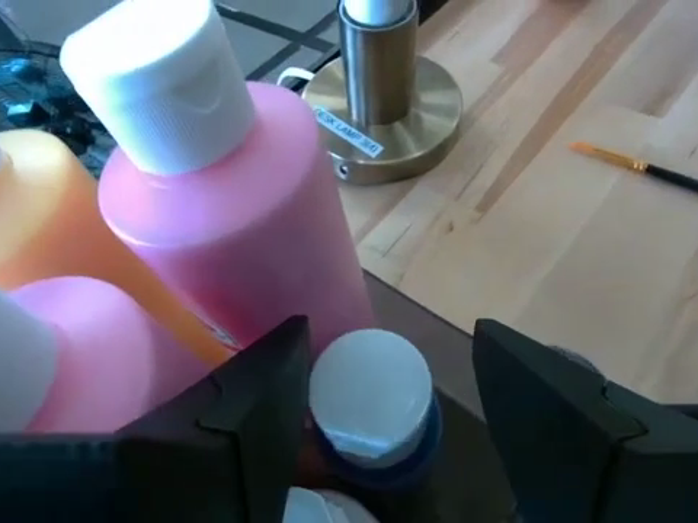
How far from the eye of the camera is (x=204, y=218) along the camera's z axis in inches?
3.22

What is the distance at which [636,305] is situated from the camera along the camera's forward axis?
204mm

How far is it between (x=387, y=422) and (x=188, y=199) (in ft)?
0.188

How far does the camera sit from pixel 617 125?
266 millimetres

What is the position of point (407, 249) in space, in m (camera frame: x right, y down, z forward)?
(0.030, -0.006, 0.244)

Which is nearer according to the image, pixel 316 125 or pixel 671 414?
pixel 671 414

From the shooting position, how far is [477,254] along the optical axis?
0.235m

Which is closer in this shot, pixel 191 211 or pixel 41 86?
pixel 191 211

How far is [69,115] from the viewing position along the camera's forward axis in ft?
4.187

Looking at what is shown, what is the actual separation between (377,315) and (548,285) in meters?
0.081

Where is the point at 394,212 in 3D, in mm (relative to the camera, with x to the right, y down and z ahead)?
(25, -27, 260)

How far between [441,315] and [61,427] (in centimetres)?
17.5

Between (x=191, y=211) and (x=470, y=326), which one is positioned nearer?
(x=191, y=211)

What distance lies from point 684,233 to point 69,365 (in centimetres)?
25.2

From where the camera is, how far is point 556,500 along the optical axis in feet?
0.235

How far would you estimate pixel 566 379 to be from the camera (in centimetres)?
7.3

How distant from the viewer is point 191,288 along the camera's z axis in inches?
3.74

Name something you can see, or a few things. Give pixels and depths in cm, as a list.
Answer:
- small blue bottle (372,400): 9.7 cm
